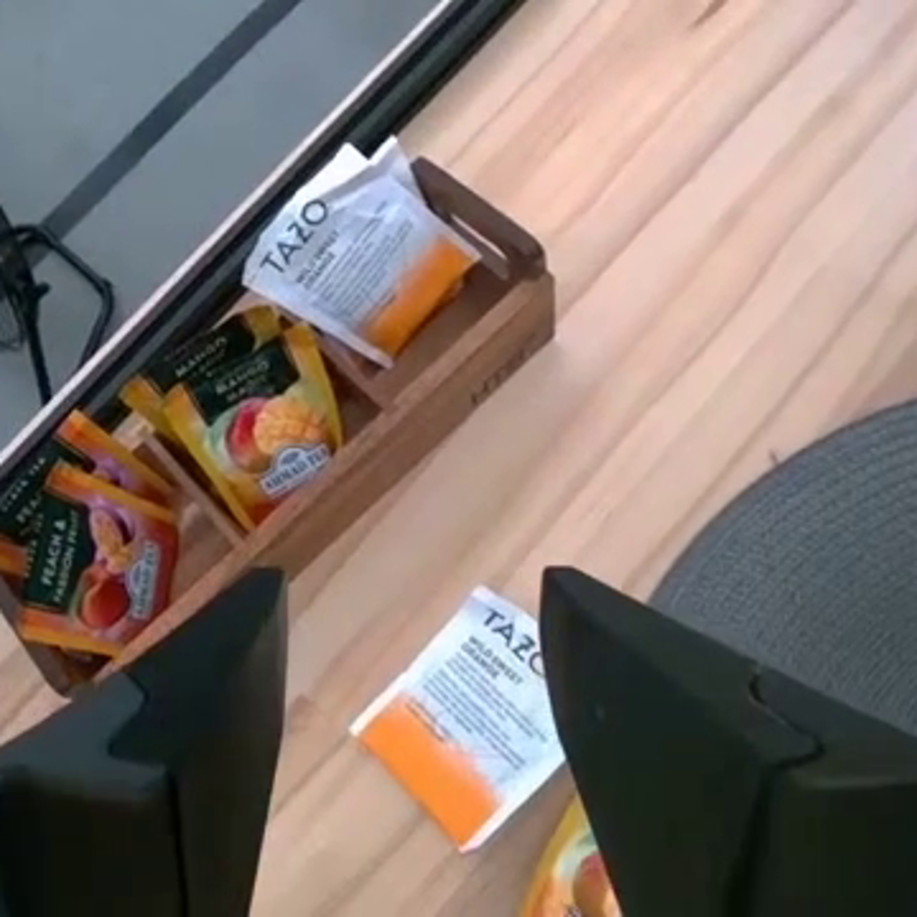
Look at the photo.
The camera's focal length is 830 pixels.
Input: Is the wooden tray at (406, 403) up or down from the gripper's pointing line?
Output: down
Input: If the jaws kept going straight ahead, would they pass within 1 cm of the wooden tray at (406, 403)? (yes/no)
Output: no
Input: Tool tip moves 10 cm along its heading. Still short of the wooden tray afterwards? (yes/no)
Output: yes
